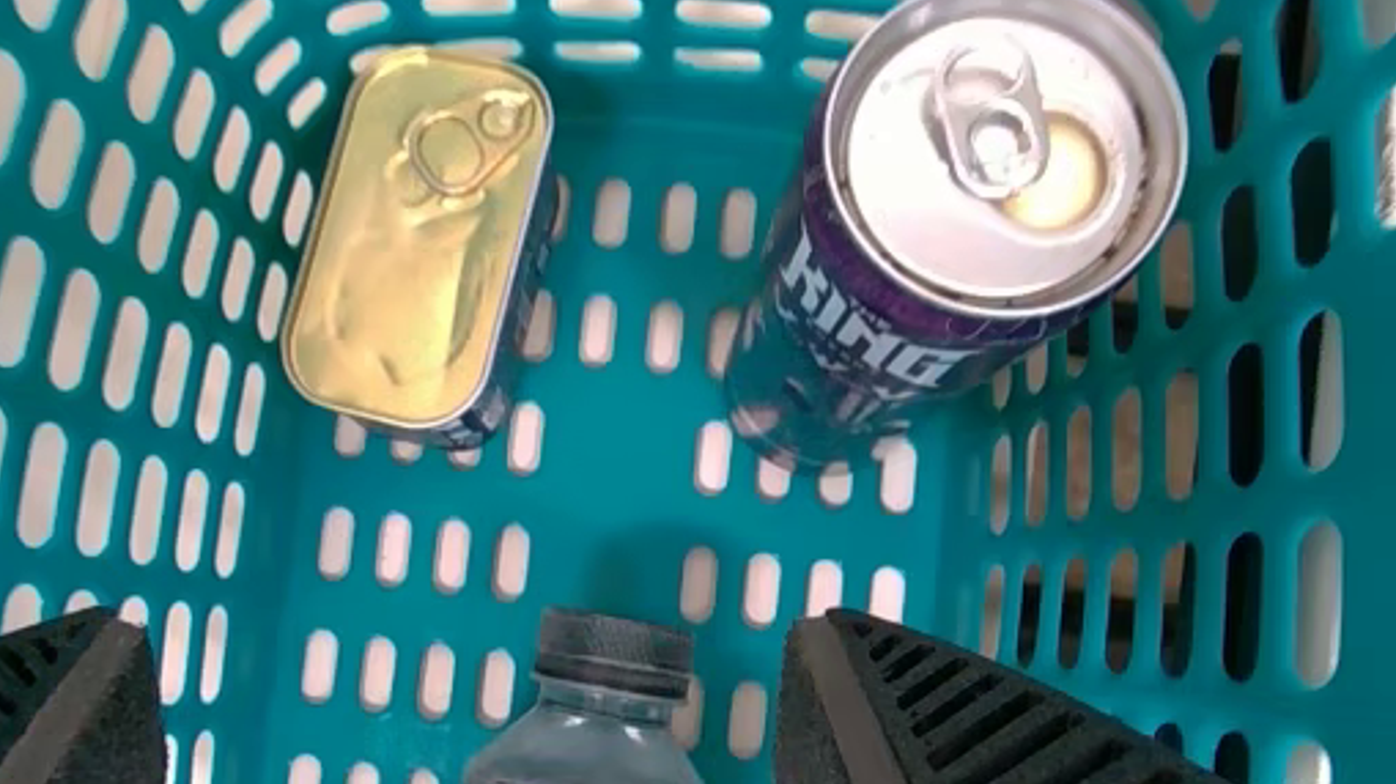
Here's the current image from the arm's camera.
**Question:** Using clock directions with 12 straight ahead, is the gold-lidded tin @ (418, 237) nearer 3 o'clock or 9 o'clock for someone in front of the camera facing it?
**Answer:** 3 o'clock

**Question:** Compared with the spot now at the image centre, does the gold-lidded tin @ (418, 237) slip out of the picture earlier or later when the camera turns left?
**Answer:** later

